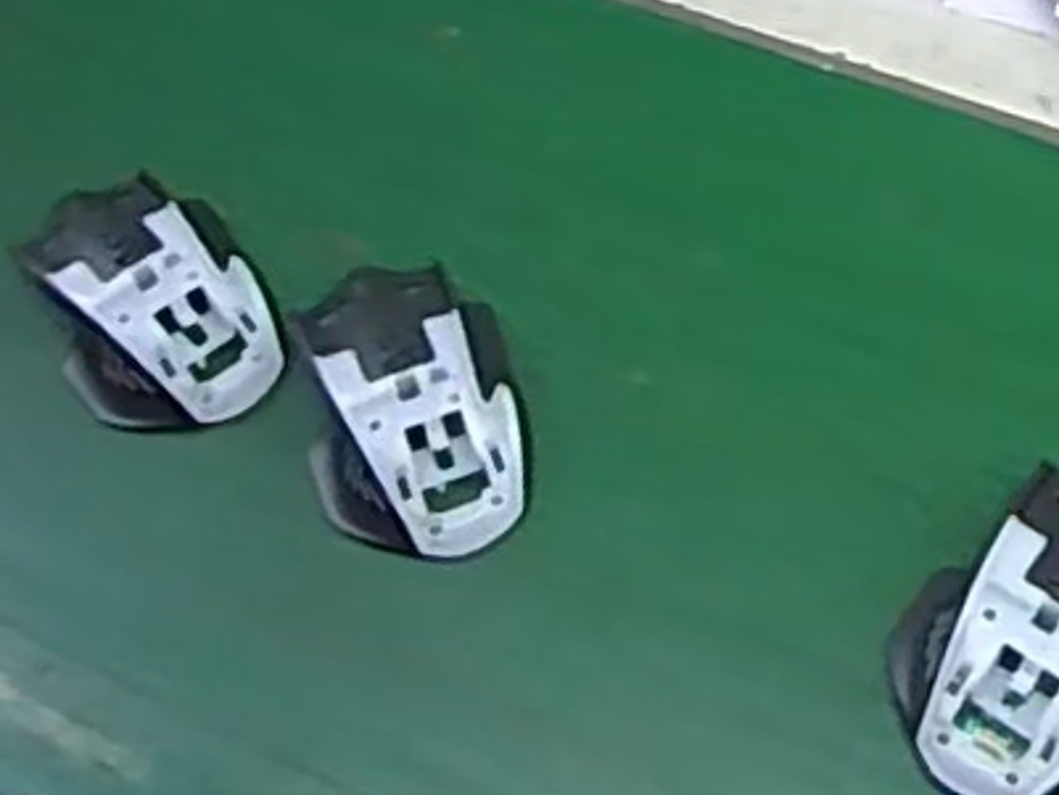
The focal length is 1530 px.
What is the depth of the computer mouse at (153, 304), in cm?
57.0
